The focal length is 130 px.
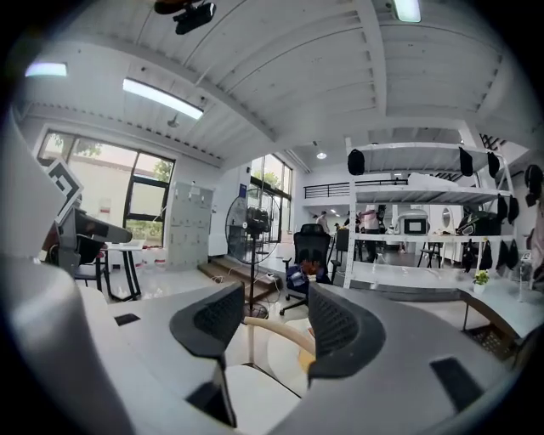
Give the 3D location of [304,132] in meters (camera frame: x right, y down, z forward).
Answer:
(0.617, -1.664, 2.255)

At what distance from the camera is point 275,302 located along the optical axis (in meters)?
1.745

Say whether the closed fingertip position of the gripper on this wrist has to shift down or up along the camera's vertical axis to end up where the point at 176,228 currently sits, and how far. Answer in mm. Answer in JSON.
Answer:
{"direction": "down", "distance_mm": 244}

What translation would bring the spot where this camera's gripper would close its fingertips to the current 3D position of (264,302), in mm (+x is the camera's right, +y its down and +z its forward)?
(-128, 1269, 1650)

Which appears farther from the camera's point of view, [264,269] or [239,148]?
[239,148]

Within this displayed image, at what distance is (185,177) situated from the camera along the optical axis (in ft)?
10.138

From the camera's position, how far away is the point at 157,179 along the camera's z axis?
2704mm

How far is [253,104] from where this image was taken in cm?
179.3

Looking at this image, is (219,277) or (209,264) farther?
(209,264)

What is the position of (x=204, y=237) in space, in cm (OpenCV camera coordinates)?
(-178.6, 55.8, 307.1)

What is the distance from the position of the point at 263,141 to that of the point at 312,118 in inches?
48.61

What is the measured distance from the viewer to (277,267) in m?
2.635

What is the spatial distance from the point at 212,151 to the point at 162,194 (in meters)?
1.845

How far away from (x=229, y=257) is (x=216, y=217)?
45.41 inches

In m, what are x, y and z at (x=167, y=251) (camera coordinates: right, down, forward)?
(-2.374, 0.792, 2.361)

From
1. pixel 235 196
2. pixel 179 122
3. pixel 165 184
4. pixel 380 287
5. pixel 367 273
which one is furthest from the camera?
pixel 235 196

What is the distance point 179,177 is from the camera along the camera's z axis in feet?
9.734

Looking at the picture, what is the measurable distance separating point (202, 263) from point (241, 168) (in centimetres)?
352.7

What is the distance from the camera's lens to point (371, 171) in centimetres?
156.9

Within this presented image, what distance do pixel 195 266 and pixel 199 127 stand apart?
3281mm

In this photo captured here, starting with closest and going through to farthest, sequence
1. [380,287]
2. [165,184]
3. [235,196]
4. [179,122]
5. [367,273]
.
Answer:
[367,273] < [380,287] < [179,122] < [165,184] < [235,196]

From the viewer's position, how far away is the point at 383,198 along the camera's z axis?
1.305 meters

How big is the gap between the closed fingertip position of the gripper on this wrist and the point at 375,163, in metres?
1.957

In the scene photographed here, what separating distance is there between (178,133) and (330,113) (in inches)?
131.73

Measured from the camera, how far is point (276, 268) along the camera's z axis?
249.5 centimetres

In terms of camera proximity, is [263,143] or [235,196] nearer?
[263,143]

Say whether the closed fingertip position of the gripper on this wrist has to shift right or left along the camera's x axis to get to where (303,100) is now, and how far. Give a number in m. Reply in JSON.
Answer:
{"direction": "right", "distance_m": 0.486}
